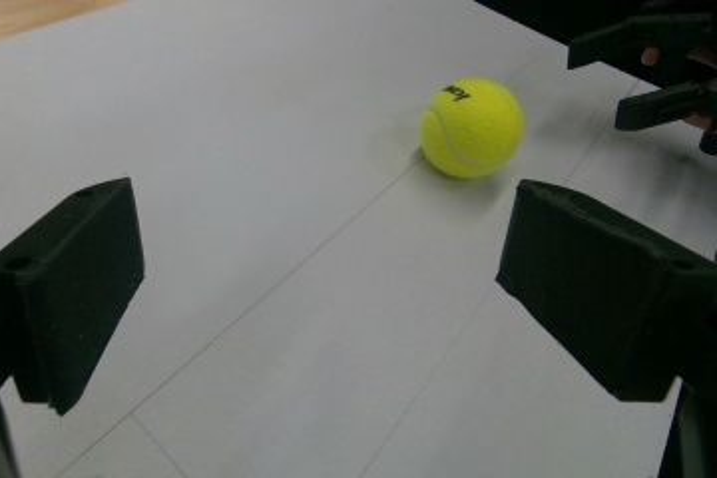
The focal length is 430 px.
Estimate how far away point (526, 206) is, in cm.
9.1
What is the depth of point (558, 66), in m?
0.454
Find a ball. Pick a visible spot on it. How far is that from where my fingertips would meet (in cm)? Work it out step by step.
Where the fingertips would meet: pixel (313, 220), depth ≈ 10.8 cm
Ball: pixel (473, 126), depth ≈ 27.0 cm
Forward = object depth - fingertip depth = 27.0 - 10.8 = 16.2 cm
Right of the fingertips ≈ 10.7 cm
Down from the fingertips ≈ -6.6 cm
Straight-line distance = √(forward² + right² + down²) = √(16.2² + 10.7² + (-6.6)²) = 20.5 cm
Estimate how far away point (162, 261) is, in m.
0.235
